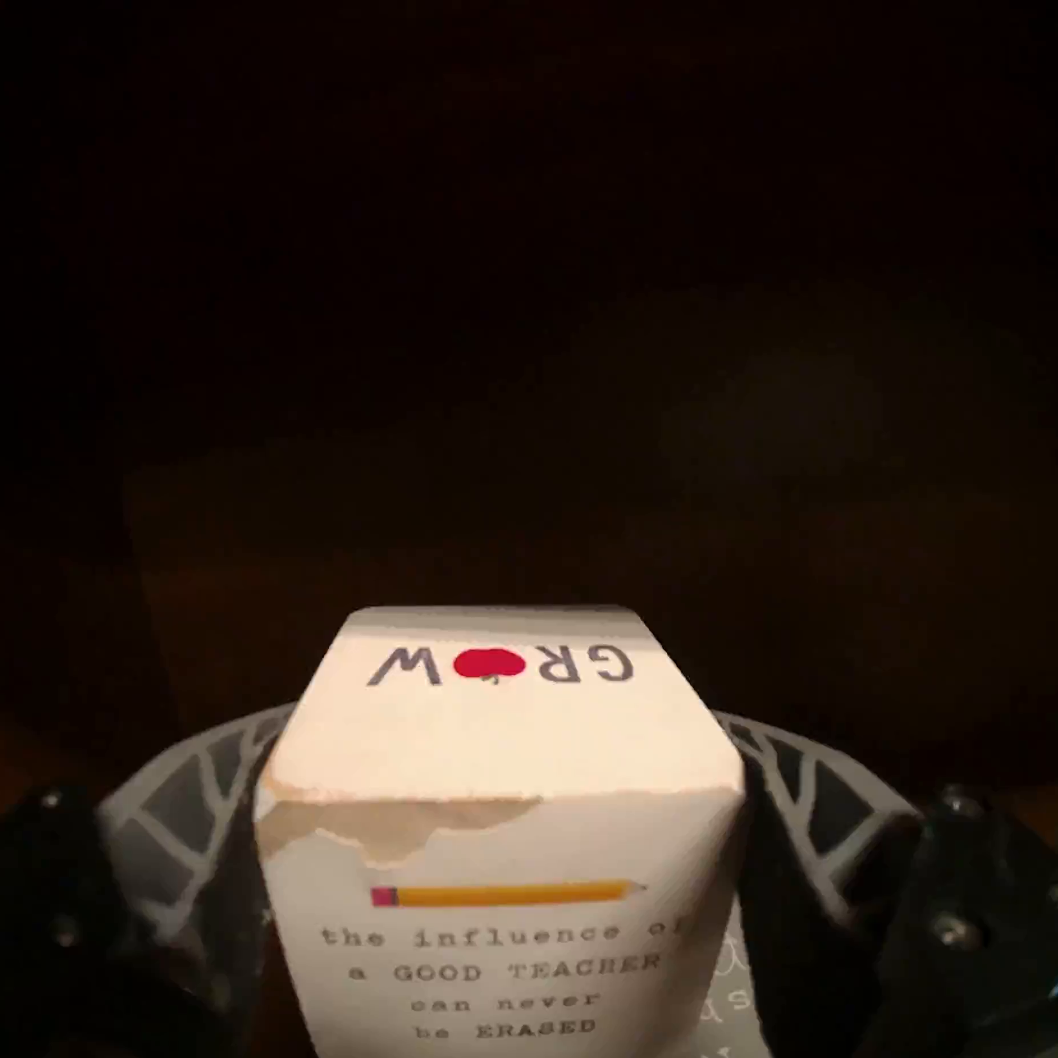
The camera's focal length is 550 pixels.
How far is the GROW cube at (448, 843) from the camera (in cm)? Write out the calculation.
Actual size ≈ 7.1 cm
Endpoints: (257, 843), (739, 843)
Size in pixels = 739 - 257 = 482 px
Depth = focal length * actual size / size in pixels = 550 * 7.1 / 482 = 8.1 cm
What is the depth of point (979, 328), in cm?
25.9
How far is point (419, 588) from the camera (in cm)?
35.3
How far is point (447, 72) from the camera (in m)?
0.274
